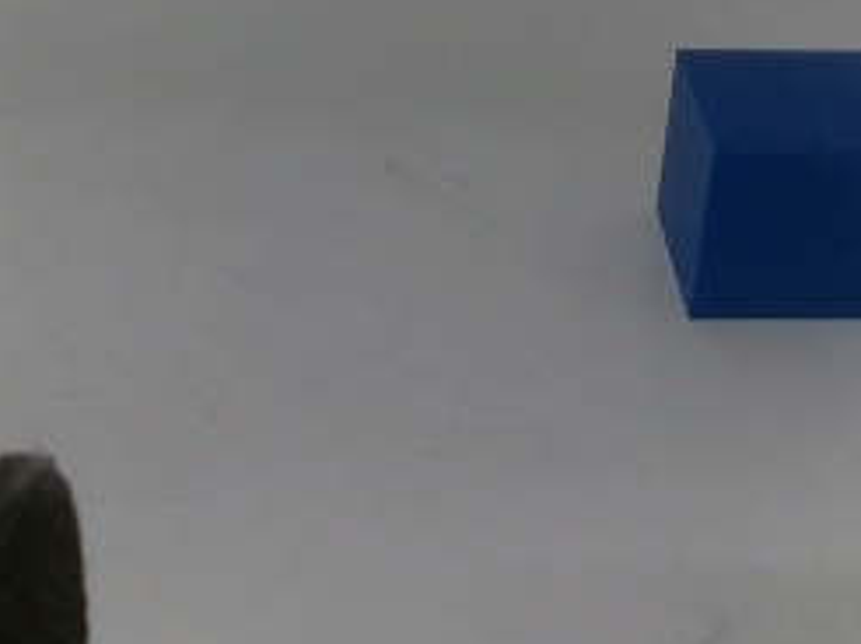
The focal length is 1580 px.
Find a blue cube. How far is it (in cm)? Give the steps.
Position in the image: (792, 145)
Edges: (790, 54), (790, 316)
Apparent size = 316 - 54 = 262 px
True size: about 6.8 cm
Distance from the camera = focal length * true size / apparent size = 1580 * 6.8 / 262 = 41.0 cm
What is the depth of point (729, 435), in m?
0.37
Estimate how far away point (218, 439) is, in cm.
35.8
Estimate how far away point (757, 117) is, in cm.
38.9
